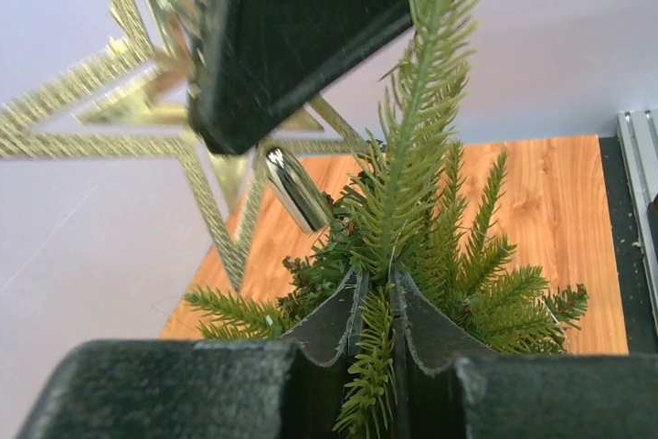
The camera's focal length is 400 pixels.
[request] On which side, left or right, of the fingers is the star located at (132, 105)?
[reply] left
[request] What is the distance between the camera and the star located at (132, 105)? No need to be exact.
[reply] 75 mm
